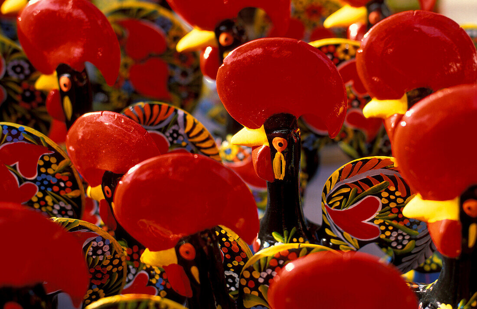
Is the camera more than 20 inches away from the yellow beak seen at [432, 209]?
Nope.

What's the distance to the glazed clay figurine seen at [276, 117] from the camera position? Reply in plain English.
The glazed clay figurine seen at [276, 117] sits 16.7 inches from the camera.

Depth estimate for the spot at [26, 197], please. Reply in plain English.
The camera sees the spot at [26, 197] at a depth of 18.1 inches.

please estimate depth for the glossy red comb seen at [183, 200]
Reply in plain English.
In this image, the depth of the glossy red comb seen at [183, 200] is roughly 14.2 inches.

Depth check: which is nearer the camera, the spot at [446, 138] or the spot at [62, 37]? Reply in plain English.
Of the spot at [446, 138] and the spot at [62, 37], the lower depth value goes to the spot at [446, 138].

